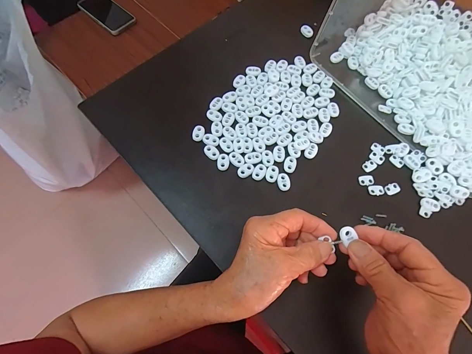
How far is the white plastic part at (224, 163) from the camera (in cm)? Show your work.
Endpoints: (223, 153), (223, 171)
Actual span: about 2.2 cm
Span in the image = 171 - 153 = 18 px
Focal length: about 260 px
Distance from the camera = focal length * actual span / span in the image = 260 * 2.2 / 18 = 31.8 cm
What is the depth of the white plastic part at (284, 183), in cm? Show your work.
Endpoints: (283, 172), (283, 191)
Actual span: about 2.3 cm
Span in the image = 191 - 172 = 19 px
Distance from the camera = focal length * actual span / span in the image = 260 * 2.3 / 19 = 31.5 cm
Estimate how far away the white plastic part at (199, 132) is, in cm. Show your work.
Endpoints: (198, 125), (198, 141)
Actual span: about 2.2 cm
Span in the image = 141 - 125 = 16 px
Distance from the camera = focal length * actual span / span in the image = 260 * 2.2 / 16 = 35.8 cm
